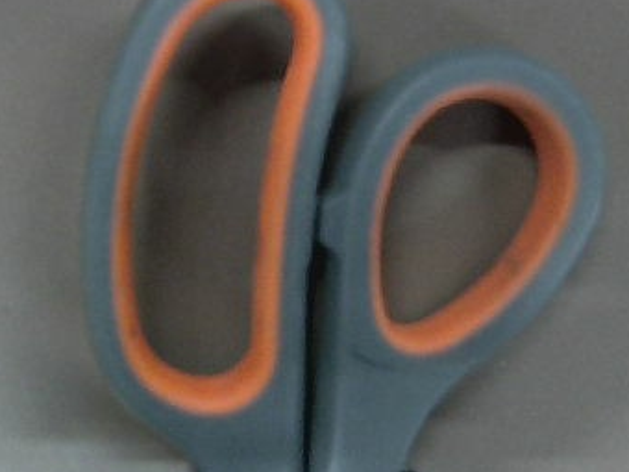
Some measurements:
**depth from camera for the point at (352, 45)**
Around 0.134 m.

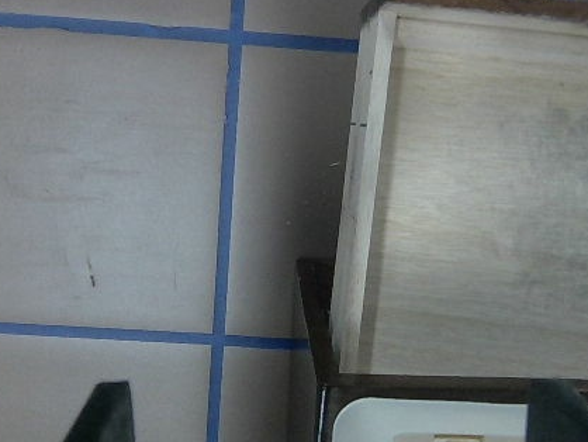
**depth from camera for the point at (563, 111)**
Around 0.382 m.

